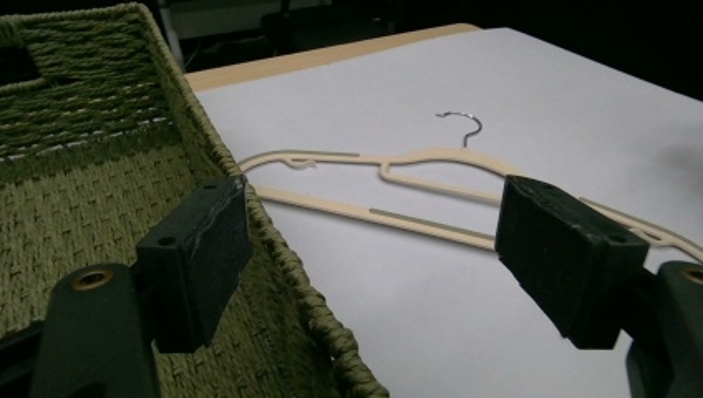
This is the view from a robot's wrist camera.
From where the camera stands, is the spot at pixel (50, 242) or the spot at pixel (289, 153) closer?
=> the spot at pixel (50, 242)
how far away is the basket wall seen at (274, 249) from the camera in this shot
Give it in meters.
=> 0.125 m
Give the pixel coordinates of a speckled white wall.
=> no speckled white wall in this image
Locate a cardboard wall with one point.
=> not found
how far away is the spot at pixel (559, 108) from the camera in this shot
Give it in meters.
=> 0.463 m
